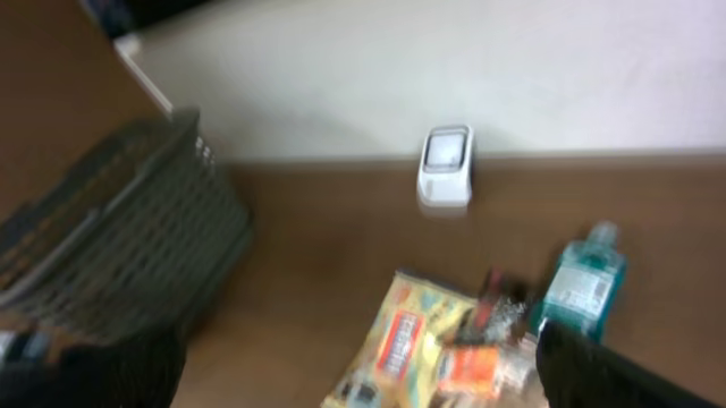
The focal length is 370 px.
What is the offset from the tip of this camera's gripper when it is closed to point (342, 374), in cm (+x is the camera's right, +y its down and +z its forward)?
(-2.5, 20.7, 42.2)

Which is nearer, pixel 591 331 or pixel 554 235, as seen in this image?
pixel 591 331

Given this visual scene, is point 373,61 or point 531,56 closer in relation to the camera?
point 531,56

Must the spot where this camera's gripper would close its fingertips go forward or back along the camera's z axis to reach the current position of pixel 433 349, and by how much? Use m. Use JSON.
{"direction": "forward", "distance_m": 0.369}

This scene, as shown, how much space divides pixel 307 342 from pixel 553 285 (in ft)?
1.187

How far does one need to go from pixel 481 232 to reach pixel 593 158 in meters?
0.234

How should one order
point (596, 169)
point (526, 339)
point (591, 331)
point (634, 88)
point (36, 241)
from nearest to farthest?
point (591, 331) < point (526, 339) < point (634, 88) < point (596, 169) < point (36, 241)

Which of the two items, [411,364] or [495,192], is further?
[495,192]

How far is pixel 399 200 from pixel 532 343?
35.7 centimetres

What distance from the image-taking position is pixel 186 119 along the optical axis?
670mm

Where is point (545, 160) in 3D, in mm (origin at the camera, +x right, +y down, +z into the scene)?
(330, -76, 653)

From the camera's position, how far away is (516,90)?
0.602m

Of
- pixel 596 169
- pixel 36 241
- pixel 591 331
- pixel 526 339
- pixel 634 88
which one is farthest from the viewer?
pixel 36 241

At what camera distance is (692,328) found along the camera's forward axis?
404 mm

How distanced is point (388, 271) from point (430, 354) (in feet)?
0.577

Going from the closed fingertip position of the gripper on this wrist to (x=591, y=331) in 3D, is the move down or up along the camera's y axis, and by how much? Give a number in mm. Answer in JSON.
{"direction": "down", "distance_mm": 108}

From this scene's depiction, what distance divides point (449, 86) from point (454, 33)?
0.096 m

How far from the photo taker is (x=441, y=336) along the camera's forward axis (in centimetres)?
47.2

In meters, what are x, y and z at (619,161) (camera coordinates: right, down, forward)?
(0.421, -0.067, 0.591)

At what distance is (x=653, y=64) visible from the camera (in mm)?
497

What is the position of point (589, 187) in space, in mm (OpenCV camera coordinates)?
(363, -24, 579)

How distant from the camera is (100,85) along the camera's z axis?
85.5cm

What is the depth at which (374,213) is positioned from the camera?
0.720m

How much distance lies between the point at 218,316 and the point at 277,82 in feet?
1.647

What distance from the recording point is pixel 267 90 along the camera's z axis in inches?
33.18

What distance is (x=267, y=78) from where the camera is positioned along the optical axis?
814 mm

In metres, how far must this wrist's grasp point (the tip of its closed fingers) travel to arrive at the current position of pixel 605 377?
0.053
